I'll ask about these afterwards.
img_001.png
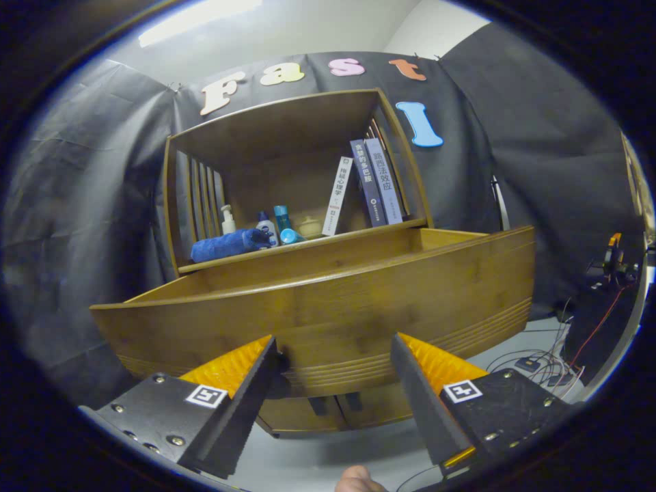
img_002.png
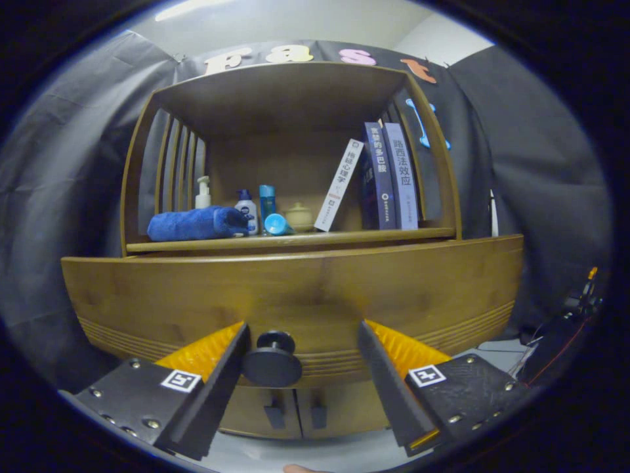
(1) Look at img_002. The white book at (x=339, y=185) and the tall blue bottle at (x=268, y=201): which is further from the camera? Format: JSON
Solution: {"answer": "tall blue bottle"}
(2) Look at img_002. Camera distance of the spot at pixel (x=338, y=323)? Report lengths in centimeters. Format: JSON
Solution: {"answer_cm": 14.8}
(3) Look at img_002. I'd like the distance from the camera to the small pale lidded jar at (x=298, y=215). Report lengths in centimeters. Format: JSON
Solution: {"answer_cm": 51.6}
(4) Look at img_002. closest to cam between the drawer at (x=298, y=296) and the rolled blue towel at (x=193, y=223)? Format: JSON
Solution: {"answer": "drawer"}
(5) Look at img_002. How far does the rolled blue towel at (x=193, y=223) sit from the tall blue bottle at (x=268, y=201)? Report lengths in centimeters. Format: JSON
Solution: {"answer_cm": 24.7}
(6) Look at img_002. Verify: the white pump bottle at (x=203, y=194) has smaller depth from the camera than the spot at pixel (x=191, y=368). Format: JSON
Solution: {"answer": false}
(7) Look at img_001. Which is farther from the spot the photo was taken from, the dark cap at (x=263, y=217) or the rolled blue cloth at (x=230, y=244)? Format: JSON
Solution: {"answer": "dark cap"}
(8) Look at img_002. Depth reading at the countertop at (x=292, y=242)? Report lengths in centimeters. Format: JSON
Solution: {"answer_cm": 26.4}
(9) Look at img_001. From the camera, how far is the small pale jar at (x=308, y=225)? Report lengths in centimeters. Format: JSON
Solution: {"answer_cm": 65.3}
